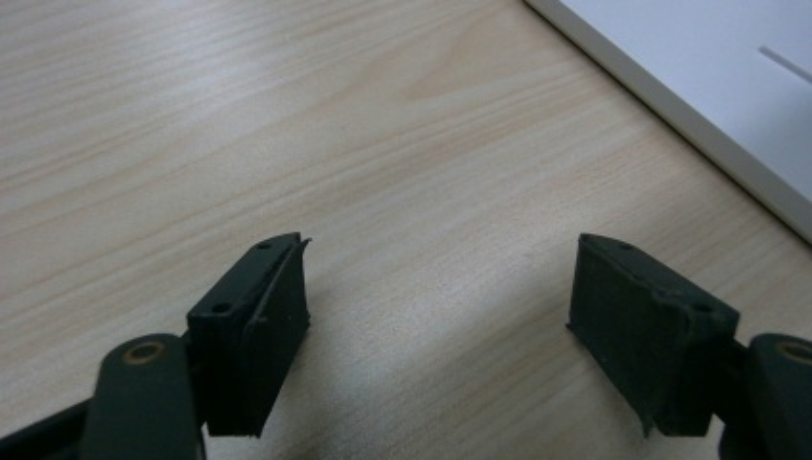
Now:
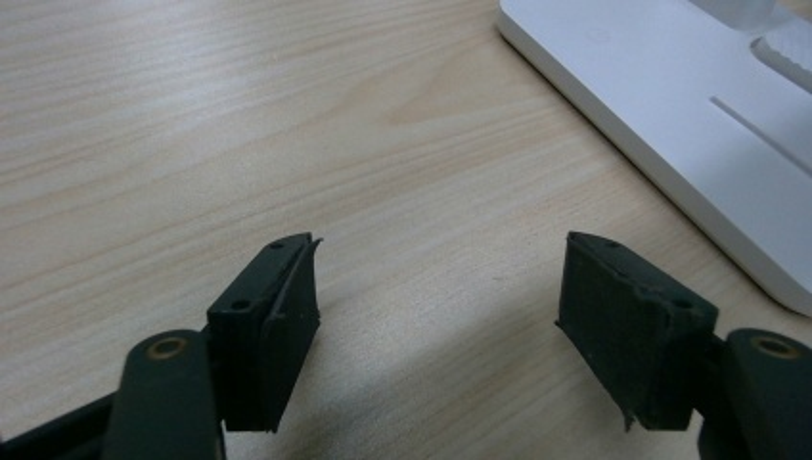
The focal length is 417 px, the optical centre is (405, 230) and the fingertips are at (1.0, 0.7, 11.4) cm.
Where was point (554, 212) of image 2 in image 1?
[586, 182]
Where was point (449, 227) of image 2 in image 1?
[474, 203]
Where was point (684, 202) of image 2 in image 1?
[730, 164]
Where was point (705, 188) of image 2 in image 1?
[755, 148]
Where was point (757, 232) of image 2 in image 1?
out of view
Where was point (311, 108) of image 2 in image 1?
[326, 88]
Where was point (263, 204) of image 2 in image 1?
[281, 188]
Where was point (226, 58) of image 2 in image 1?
[238, 42]
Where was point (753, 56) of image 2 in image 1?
out of view
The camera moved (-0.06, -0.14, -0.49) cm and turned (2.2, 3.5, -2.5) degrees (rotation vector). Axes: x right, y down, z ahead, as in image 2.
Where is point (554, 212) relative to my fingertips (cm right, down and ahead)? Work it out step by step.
Same point in image 1: (586, 182)
Lens distortion: small
With the camera's turn undone = (586, 182) rotated by (-2.2, -3.5, 2.5) degrees = (557, 206)
Shift in y = 206 - 212 = -6 px, too small to triangulate
Depth by eye ≈ 13.5 cm
Right of the camera = (x - centre x) · depth / focal length = (554 - 405) · 13.5 / 417 = 4.8 cm
Down from the camera = (y - centre y) · depth / focal length = (212 - 230) · 13.5 / 417 = -0.6 cm
From the fingertips = (right, down, depth) - fingertips = (4.8, -0.6, 13.5) - (1.0, 0.7, 11.4) = (3.8, -1.3, 2.1) cm
Between the fingers? no
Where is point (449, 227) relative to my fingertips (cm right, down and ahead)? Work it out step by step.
Same point in image 1: (474, 203)
Lens distortion: small
With the camera's turn undone = (474, 203) rotated by (-2.2, -3.5, 2.5) degrees = (449, 222)
Shift in y = 222 - 227 = -5 px, too small to triangulate
Depth by eye ≈ 12.8 cm
Right of the camera = (x - centre x) · depth / focal length = (449 - 405) · 12.8 / 417 = 1.4 cm
Down from the camera = (y - centre y) · depth / focal length = (227 - 230) · 12.8 / 417 = -0.1 cm
From the fingertips = (right, down, depth) - fingertips = (1.4, -0.1, 12.8) - (1.0, 0.7, 11.4) = (0.4, -0.8, 1.4) cm
Between the fingers? no
